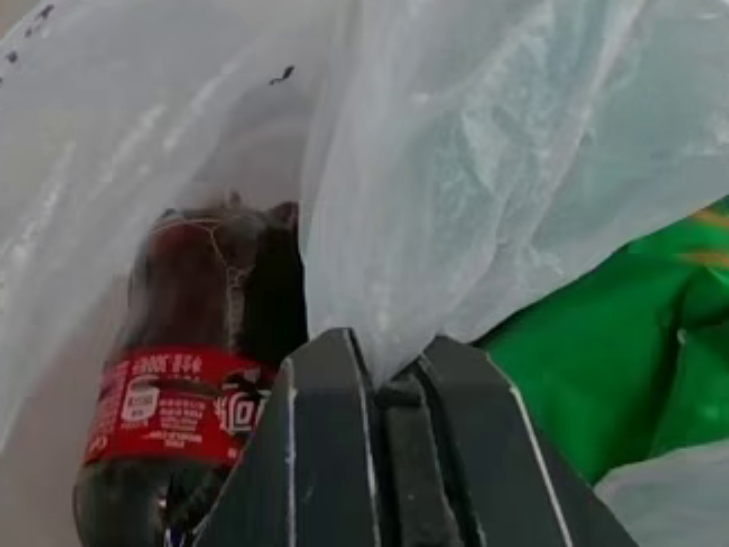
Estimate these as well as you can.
From the viewpoint of this photo, point (333, 431) is 7.0 cm away.
From the viewpoint of this photo, point (28, 34) is 20.1 cm away.
From the viewpoint of this photo, point (449, 505) is 6.7 cm away.
